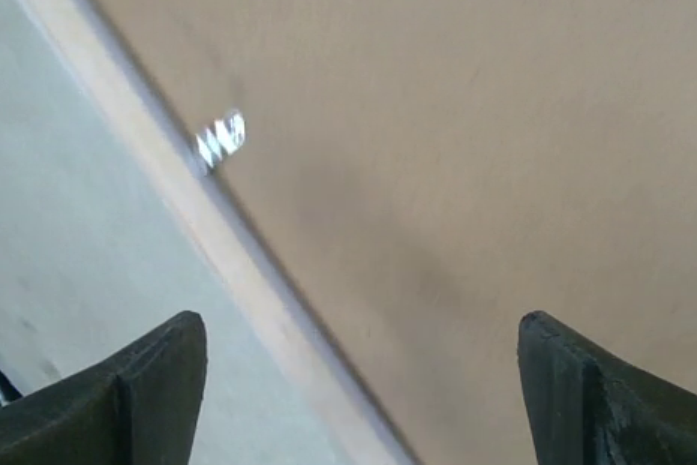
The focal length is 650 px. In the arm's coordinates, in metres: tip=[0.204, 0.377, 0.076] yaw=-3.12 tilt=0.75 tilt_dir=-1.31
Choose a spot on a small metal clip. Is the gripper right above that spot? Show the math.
Small metal clip: at (222, 138)
Going straight down, the gripper lands at: (404, 276)
Gap right in the image ≈ -0.056 m
Gap up in the image ≈ 0.043 m
Image right, in the arm's axes = (cos(yaw), sin(yaw)) = (cos(-3.12), sin(-3.12)) = (-1.000, -0.022)
Image up, in the arm's axes = (-sin(yaw), cos(yaw)) = (0.022, -1.000)
Move = gap right × image right + gap up × image up = -0.056 × (-1.000, -0.022) + 0.043 × (0.022, -1.000) = (0.057, -0.042) m
Goal = tip + move = (0.204, 0.377) + (0.057, -0.042) = (0.261, 0.335) m
Distance to move = √(0.057² + (-0.042)²) = 0.071 m
Lined up (within 0.02 m)? 0.071 ≥ 0.02, so no
